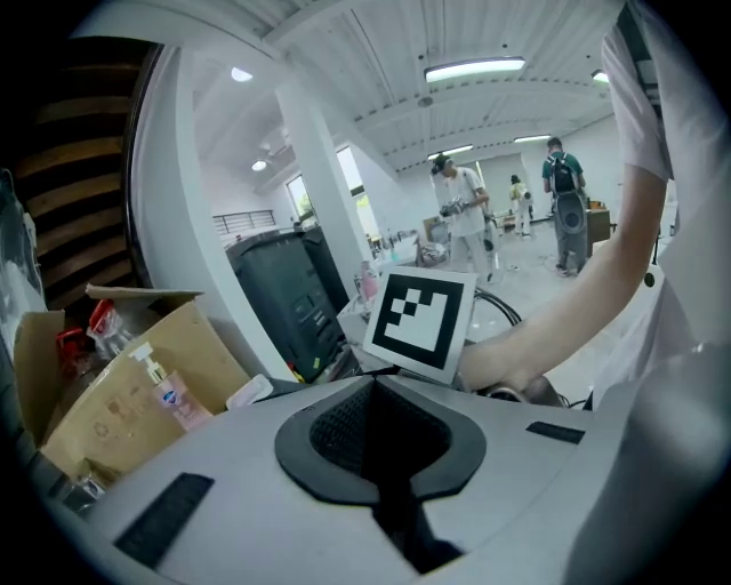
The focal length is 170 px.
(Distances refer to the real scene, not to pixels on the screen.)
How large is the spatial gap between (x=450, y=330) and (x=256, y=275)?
3.256 ft

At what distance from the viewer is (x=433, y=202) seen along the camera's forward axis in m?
4.894

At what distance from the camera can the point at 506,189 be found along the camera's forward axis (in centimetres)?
414.1

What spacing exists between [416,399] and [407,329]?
4.3 centimetres

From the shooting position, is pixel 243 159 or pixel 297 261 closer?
pixel 297 261

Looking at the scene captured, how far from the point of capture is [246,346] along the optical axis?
62.2 cm

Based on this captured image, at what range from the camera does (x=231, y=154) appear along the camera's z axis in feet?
10.315

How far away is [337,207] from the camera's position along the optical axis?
113.2cm

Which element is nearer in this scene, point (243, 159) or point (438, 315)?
point (438, 315)

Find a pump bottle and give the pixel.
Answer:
[171, 393]

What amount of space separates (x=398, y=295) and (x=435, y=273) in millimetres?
29

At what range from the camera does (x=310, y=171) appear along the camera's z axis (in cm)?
107.2

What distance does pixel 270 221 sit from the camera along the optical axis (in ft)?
20.374

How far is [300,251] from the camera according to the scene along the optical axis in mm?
1128

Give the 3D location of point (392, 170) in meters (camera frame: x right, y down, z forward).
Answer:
(0.650, -3.644, 4.584)

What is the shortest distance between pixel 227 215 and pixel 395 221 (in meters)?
5.658

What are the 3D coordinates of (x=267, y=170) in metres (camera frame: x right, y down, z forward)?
(-3.507, -4.124, 4.688)

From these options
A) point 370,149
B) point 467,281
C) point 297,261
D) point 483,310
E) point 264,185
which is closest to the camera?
point 467,281
